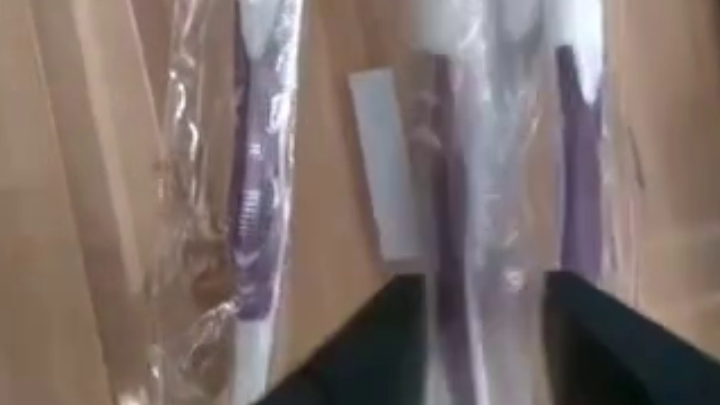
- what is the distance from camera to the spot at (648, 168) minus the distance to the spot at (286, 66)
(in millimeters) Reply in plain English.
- Around 21 mm deeper.
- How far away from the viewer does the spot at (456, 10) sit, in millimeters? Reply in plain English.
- Roughly 141 mm from the viewpoint.
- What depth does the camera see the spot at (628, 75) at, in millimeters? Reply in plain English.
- It's roughly 160 mm from the lens.
